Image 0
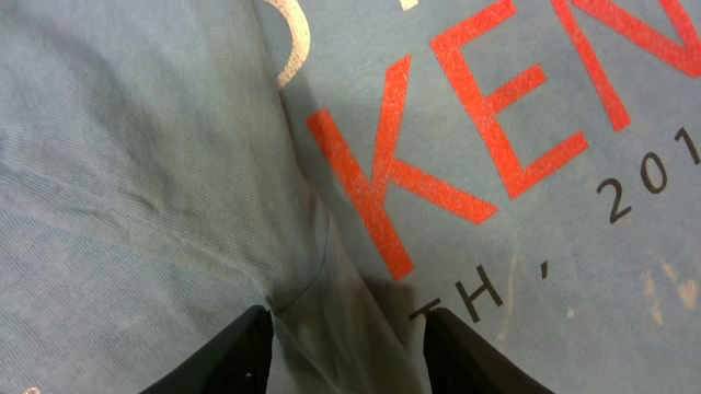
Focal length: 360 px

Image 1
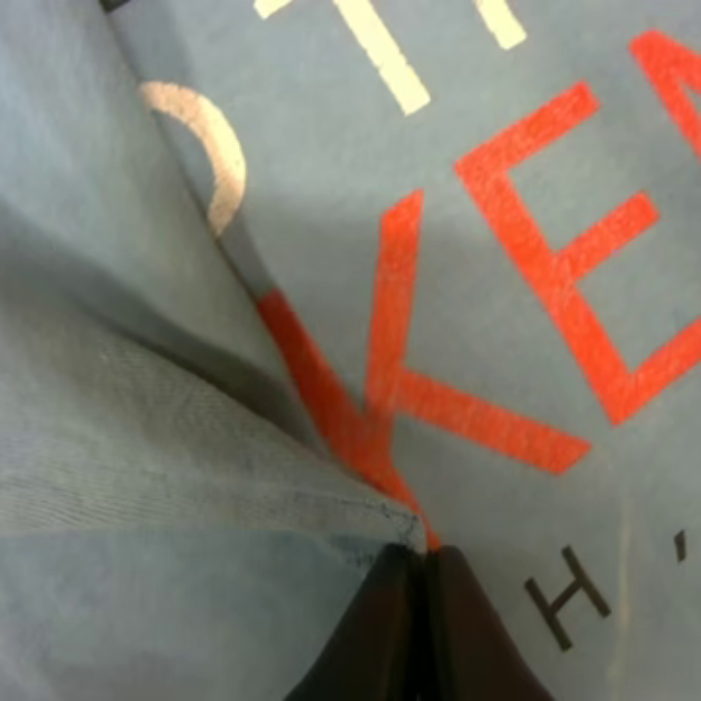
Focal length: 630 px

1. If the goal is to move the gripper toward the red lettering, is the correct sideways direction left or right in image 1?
Right
